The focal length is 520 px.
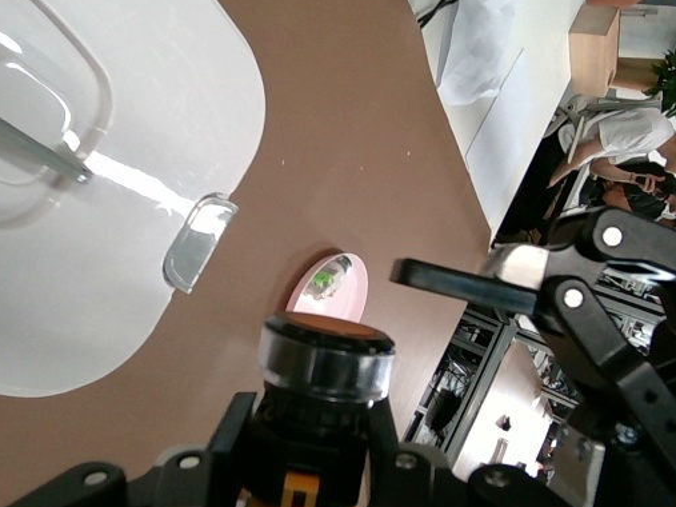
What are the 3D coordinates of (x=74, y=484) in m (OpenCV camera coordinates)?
(-0.055, 0.048, 0.108)

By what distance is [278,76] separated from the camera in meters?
0.54

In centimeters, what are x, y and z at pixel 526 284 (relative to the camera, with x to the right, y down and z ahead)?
(5.8, 1.0, 16.0)

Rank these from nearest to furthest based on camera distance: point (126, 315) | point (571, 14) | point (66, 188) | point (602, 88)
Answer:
1. point (66, 188)
2. point (126, 315)
3. point (571, 14)
4. point (602, 88)

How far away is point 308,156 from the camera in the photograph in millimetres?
618

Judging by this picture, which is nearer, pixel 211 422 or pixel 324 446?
pixel 324 446

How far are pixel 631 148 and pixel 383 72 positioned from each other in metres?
2.04

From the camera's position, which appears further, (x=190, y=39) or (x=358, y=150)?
(x=358, y=150)

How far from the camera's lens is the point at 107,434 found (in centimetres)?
51.5

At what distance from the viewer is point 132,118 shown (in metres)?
0.26

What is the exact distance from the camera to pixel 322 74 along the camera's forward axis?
588mm

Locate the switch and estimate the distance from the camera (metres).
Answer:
(311, 414), 0.125 metres

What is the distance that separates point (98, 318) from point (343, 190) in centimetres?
45.8

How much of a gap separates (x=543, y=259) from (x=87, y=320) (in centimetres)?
23.3

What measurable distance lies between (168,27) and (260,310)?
424 mm

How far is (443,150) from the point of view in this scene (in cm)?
91.1

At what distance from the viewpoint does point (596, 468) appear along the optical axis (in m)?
0.15

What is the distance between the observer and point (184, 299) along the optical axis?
0.54 meters
